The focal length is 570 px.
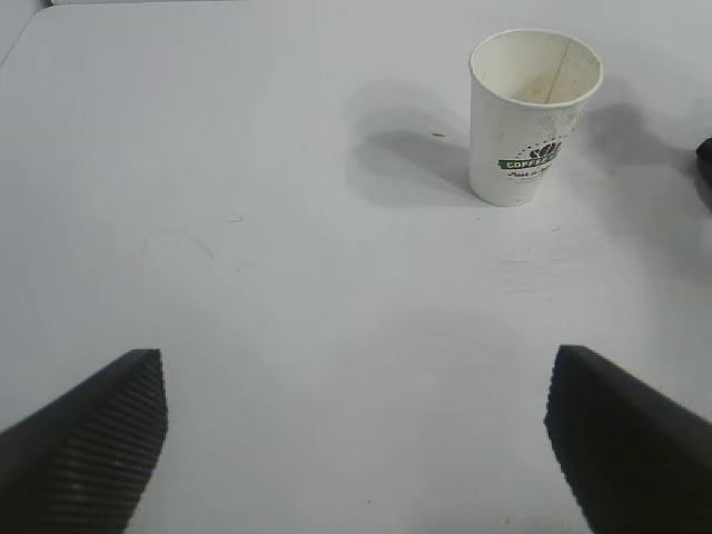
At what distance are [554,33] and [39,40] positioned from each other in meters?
0.525

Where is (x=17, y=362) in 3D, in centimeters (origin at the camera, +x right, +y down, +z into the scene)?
(-23.6, 7.5, 39.6)

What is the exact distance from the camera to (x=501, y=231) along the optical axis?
17.78 inches

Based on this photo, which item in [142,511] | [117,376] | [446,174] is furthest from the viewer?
[446,174]

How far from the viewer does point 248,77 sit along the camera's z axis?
0.571 metres

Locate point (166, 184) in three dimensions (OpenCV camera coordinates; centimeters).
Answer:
(-16.7, -5.8, 48.9)

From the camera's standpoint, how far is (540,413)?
1.190 ft

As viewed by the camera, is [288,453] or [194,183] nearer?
[288,453]

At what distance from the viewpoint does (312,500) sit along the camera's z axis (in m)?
0.338

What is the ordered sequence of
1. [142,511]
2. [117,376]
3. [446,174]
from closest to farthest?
[117,376], [142,511], [446,174]

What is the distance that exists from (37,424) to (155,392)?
0.102 ft

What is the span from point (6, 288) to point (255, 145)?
0.225 meters

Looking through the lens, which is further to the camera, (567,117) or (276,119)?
(276,119)

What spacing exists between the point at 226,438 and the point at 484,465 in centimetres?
15.9

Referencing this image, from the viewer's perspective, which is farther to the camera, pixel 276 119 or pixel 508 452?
pixel 276 119

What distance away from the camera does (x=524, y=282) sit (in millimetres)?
423

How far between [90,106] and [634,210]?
495 mm

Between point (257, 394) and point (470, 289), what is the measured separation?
0.548 ft

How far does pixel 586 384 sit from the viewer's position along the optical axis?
0.353ft

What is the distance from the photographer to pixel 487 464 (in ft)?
1.139

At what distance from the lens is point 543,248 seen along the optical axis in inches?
17.36

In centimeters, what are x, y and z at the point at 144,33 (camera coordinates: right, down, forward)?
(-23.3, -23.3, 61.7)

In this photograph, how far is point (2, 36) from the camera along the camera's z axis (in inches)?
24.15
